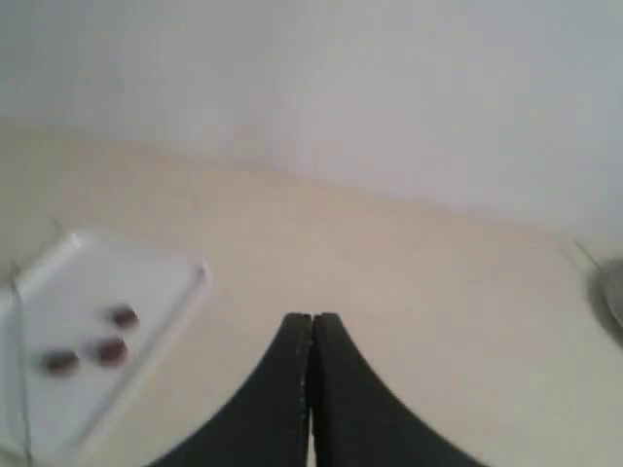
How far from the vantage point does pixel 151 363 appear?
46.7cm

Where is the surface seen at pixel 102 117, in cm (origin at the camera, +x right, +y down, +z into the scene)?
(-31.8, -15.0, 74.1)

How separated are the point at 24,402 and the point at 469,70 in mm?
565

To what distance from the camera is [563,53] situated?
0.52 meters

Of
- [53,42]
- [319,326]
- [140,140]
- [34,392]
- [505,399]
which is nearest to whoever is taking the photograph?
[319,326]

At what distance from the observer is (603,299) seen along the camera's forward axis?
586mm

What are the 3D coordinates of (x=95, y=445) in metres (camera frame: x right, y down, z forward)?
(-0.181, 0.194, 0.409)

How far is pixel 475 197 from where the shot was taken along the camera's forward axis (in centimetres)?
68.0

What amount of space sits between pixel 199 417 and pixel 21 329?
205 millimetres

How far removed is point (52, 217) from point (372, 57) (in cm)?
44.3

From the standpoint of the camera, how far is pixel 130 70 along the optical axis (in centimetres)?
66.9

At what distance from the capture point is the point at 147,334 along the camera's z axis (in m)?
0.49

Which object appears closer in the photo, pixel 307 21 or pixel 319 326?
pixel 319 326

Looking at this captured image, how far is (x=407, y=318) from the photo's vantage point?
53.8cm

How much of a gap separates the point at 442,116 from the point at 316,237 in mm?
221

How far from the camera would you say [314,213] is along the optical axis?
0.66m

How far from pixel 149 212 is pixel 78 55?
0.25 metres

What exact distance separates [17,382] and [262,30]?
0.45 meters

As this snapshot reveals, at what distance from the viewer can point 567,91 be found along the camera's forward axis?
54.9 centimetres

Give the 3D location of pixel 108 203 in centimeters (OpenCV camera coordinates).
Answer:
(-26.6, -1.5, 63.8)

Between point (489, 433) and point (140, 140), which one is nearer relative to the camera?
point (489, 433)

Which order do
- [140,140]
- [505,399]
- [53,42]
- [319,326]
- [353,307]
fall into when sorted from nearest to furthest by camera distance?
[319,326] → [505,399] → [353,307] → [53,42] → [140,140]

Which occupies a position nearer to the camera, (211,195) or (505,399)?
(505,399)
